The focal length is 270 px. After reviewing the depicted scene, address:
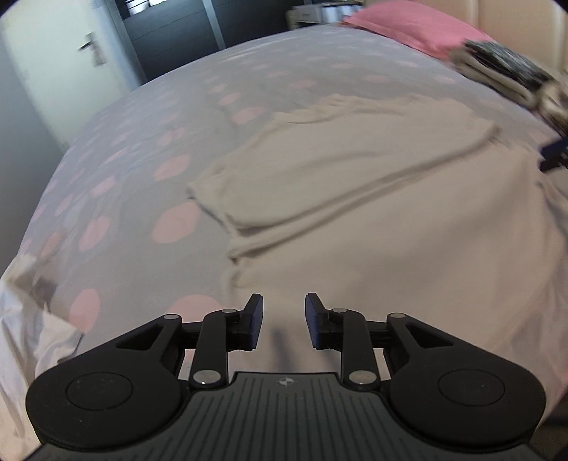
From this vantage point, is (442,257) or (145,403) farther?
(442,257)

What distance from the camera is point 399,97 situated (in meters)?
0.443

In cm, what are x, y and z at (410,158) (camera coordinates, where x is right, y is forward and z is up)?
(16.8, 31.7, 10.6)

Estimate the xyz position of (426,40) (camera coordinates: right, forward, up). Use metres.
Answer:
(0.516, 0.667, 0.723)

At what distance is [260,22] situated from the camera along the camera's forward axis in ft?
5.872

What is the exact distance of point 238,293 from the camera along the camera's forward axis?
242mm

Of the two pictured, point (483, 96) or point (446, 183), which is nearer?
point (446, 183)

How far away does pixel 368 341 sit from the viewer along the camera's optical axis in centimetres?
7.9

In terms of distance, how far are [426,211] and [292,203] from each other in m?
0.150

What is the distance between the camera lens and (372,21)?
35.32 inches

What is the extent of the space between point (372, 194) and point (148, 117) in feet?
2.364

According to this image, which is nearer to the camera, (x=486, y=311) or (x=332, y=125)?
(x=486, y=311)

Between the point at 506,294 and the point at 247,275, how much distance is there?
0.843ft

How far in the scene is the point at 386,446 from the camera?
38 millimetres

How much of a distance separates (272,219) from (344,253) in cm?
8.5

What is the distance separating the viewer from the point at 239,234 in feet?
0.914

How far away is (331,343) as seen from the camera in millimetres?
100

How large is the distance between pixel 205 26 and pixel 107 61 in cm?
89.0

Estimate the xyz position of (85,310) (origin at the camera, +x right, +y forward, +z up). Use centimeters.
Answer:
(-26.9, 27.2, -9.8)

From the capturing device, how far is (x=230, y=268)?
262 mm

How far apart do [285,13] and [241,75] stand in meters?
1.862

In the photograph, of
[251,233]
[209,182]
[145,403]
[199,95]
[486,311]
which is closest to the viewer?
[145,403]

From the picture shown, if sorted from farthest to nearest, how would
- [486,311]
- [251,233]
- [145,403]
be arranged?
[251,233], [486,311], [145,403]
